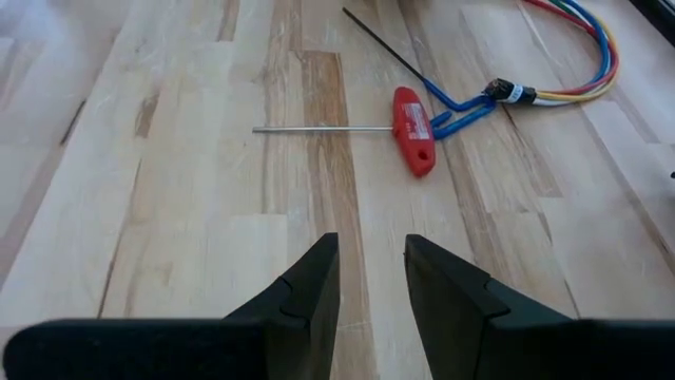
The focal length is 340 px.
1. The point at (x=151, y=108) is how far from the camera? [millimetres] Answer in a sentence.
In camera coordinates, the point at (x=151, y=108) has a depth of 232 mm.
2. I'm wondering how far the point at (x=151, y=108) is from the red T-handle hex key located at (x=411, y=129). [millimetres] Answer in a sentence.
As the crow flies, the red T-handle hex key located at (x=411, y=129) to the point at (x=151, y=108) is 180 mm.
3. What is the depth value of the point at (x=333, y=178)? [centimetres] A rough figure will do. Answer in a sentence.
The z-distance from the camera to the point at (x=333, y=178) is 22 cm.
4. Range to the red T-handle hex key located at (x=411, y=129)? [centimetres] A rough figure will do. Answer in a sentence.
Along the camera's viewing axis, the red T-handle hex key located at (x=411, y=129) is 24 cm out.
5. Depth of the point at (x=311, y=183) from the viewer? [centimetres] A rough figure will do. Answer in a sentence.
The point at (x=311, y=183) is at a depth of 22 cm.
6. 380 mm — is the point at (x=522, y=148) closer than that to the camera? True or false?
True
